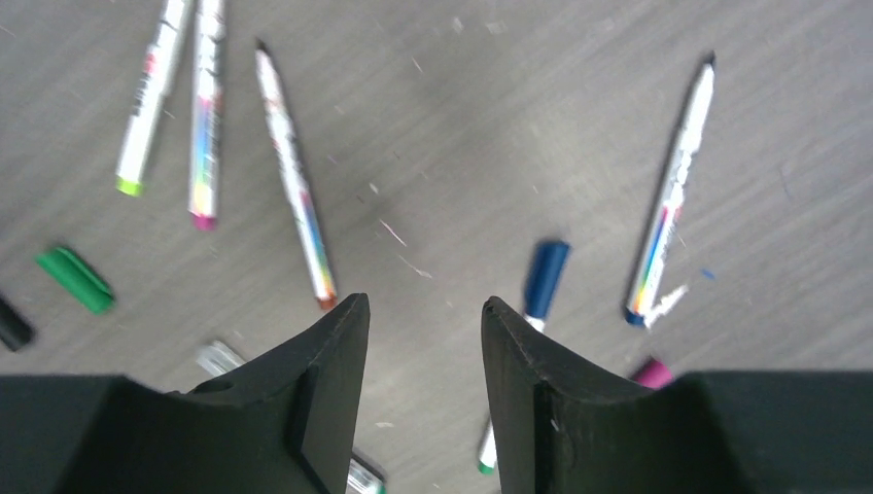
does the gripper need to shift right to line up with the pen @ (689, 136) yes
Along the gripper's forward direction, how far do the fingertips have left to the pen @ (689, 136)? roughly 9.6 centimeters
